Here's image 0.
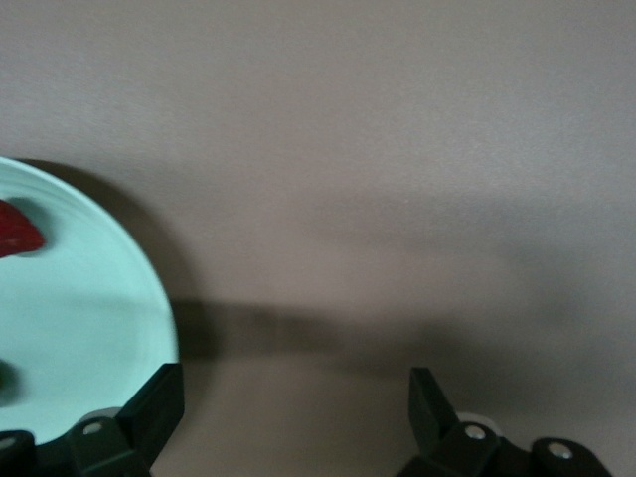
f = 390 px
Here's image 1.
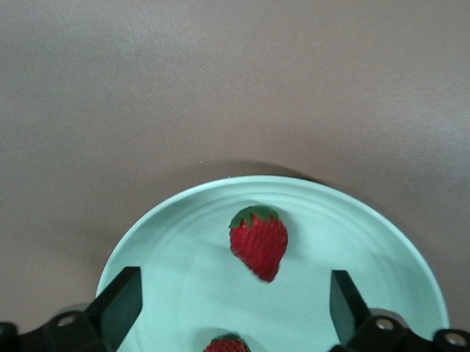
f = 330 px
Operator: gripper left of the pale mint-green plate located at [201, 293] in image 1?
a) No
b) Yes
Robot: a)
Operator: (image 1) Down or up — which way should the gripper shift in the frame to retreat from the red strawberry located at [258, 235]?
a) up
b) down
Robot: b)
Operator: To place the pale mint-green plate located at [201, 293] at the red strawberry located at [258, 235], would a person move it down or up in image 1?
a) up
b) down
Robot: a)
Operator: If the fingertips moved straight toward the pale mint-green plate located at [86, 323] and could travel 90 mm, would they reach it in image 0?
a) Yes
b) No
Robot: b)
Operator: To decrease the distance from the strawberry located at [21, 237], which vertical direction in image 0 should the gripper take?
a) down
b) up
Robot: b)
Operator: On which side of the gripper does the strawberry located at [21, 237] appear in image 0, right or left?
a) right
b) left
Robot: b)
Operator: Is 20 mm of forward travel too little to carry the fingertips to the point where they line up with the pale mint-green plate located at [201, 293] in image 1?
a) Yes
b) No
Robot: a)
